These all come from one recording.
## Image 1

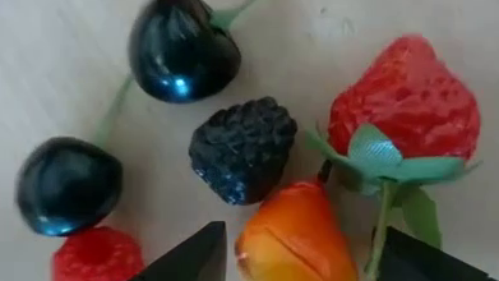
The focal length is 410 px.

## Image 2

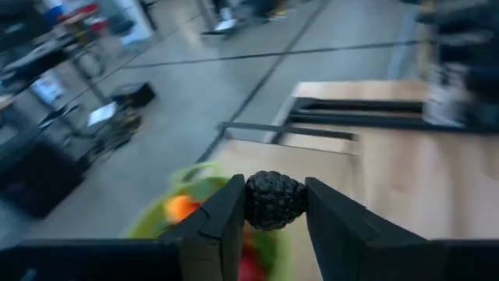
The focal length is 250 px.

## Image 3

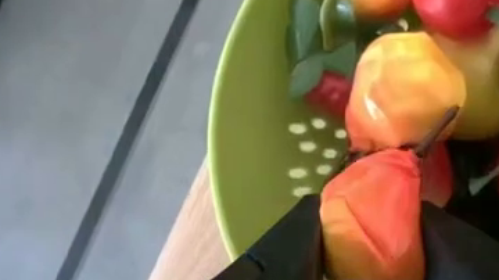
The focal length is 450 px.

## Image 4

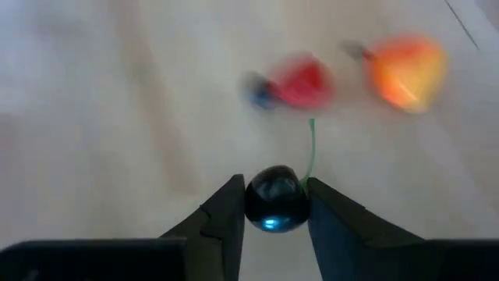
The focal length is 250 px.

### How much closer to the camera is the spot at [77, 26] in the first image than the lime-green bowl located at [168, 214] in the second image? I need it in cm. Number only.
12.3

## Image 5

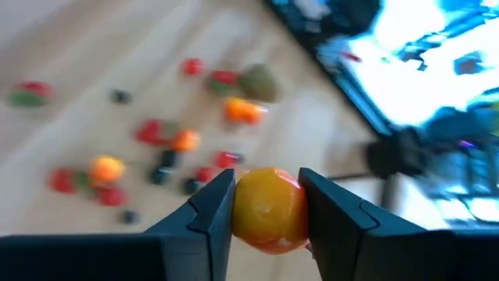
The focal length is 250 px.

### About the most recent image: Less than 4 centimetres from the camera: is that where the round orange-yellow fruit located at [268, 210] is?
No.

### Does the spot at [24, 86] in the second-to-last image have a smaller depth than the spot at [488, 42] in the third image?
No.

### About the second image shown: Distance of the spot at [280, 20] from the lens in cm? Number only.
397.9

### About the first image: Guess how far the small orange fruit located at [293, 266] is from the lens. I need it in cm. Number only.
8.6

